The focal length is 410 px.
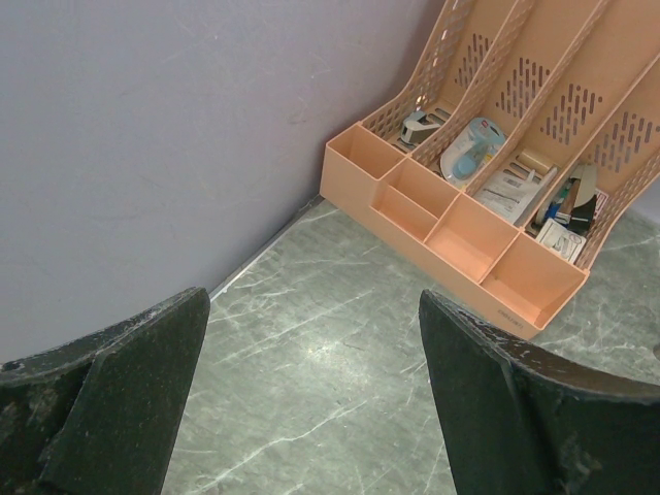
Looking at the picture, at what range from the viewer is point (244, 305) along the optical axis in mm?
456

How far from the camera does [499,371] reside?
9.1 centimetres

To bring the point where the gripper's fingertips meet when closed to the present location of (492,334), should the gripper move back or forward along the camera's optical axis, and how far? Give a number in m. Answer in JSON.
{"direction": "back", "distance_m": 0.044}

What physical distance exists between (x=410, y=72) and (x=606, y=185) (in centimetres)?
33.9

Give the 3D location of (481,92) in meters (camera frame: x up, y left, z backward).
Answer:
(0.232, -0.224, -0.590)

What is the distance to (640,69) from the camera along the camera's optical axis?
1.626 ft

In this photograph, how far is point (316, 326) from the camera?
0.453 metres

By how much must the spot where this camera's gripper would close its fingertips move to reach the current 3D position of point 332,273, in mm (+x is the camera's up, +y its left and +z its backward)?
(-10, -3, -345)

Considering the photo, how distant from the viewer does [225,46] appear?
291 mm

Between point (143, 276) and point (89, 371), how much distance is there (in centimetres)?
32.1

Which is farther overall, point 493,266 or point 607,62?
point 607,62

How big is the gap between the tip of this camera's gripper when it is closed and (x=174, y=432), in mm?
66

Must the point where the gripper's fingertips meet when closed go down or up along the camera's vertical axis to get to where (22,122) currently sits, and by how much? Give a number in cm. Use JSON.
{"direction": "up", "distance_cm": 8.6}

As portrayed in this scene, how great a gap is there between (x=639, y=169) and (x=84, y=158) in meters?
0.664

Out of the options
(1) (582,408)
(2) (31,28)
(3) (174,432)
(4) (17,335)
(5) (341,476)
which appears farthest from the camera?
(5) (341,476)

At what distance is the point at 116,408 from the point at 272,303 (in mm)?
385

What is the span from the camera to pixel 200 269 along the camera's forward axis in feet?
1.431

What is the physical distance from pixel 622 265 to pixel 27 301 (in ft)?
2.244

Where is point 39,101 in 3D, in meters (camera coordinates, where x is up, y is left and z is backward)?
(0.079, 0.153, -0.211)

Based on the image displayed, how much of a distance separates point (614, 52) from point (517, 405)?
597 millimetres

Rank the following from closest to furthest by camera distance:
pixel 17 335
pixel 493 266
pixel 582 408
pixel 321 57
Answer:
pixel 582 408
pixel 17 335
pixel 321 57
pixel 493 266

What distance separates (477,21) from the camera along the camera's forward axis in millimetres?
587

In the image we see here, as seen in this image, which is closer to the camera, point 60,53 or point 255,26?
point 60,53

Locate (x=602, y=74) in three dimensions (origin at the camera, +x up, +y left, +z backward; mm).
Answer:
(231, -360, -525)

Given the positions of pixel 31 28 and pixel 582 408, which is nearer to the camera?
pixel 582 408

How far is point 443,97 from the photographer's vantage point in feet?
2.278

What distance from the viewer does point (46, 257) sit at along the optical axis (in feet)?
0.883
